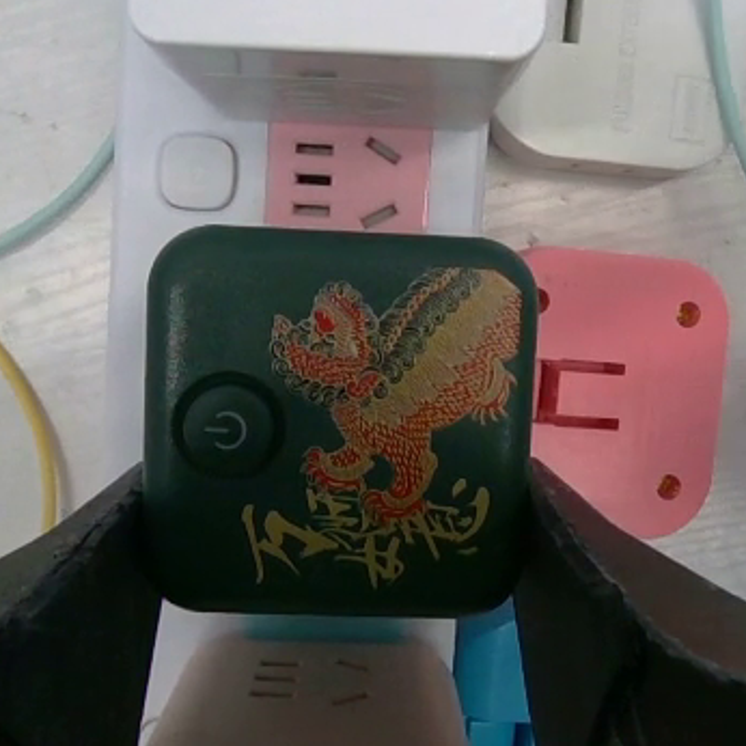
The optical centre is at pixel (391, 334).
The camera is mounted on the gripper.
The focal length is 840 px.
the fingertips are the origin. camera axes are x right, y up, z backward. where is the white adapter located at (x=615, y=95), in millimetres? (59, 79, -42)
To reach the dragon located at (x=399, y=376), what x, y, z offset in millimetres should be added to the fingertip position? Axes are the camera's: x right, y up, z backward. (9, 19, 33)
Could you work out the 3D offset from the gripper's fingertips to the free pink outlet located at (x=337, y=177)? Three numbers please, in millimetres, along the camera axes: x right, y up, z backward. (-3, 56, -21)
